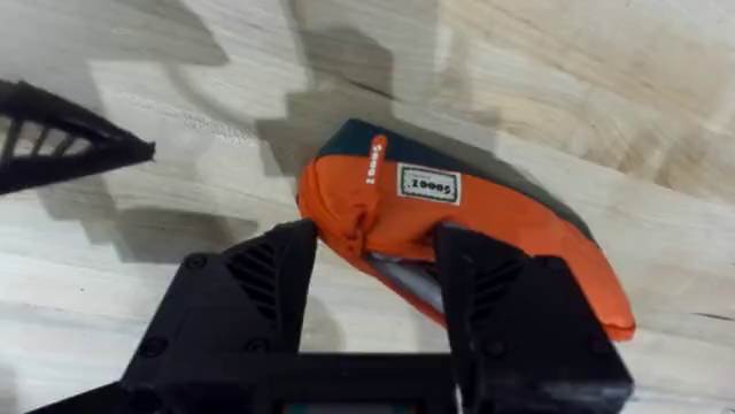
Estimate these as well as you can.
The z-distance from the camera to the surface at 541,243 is 24.8 centimetres.
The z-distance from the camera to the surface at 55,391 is 35.7 centimetres.
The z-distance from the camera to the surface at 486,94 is 25.1 centimetres.
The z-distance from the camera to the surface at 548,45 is 23.8 centimetres.
